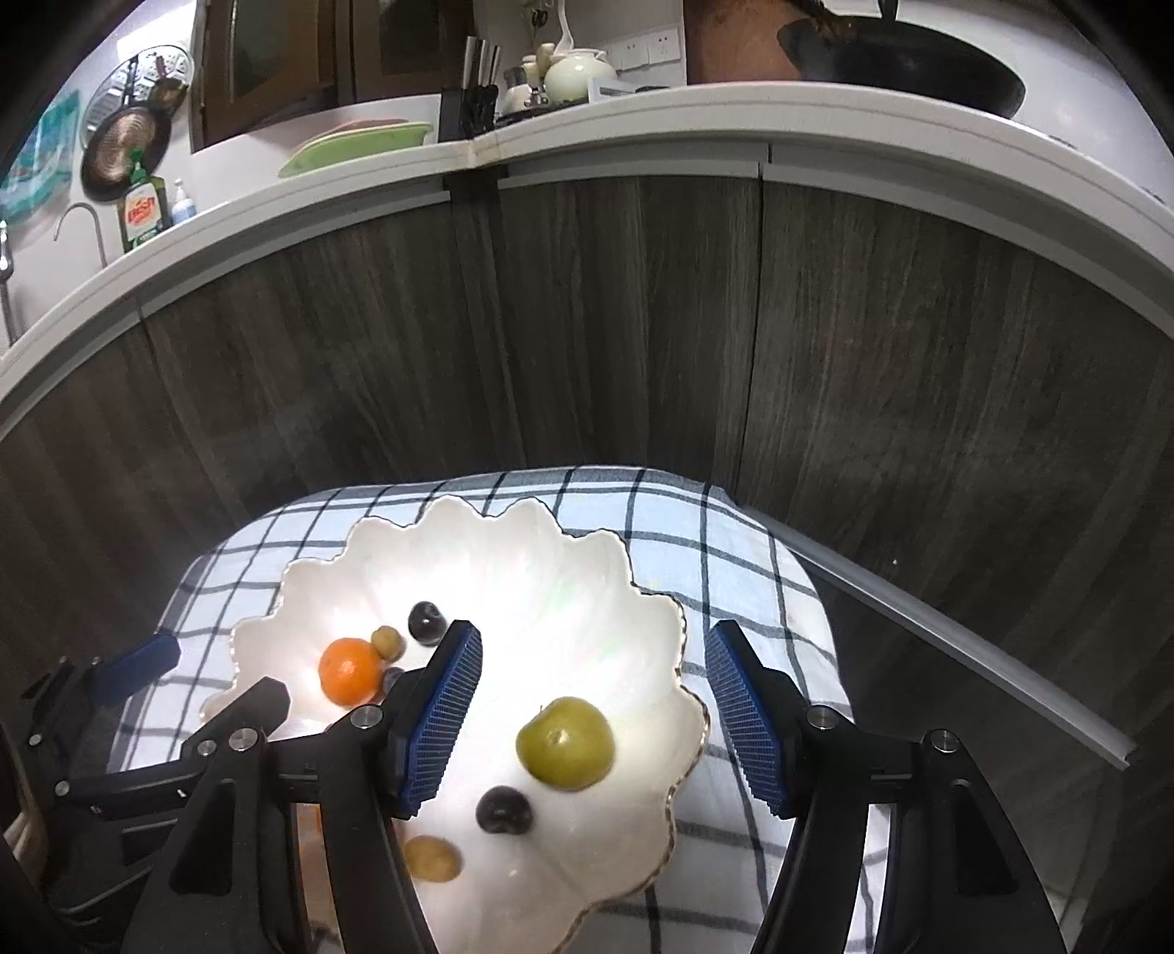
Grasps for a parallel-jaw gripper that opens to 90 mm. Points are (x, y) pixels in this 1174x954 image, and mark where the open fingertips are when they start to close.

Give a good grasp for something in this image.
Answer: [[486, 781], [544, 844]]

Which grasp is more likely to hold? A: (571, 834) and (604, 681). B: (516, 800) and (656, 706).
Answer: A

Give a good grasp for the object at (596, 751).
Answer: [[563, 691], [579, 819]]

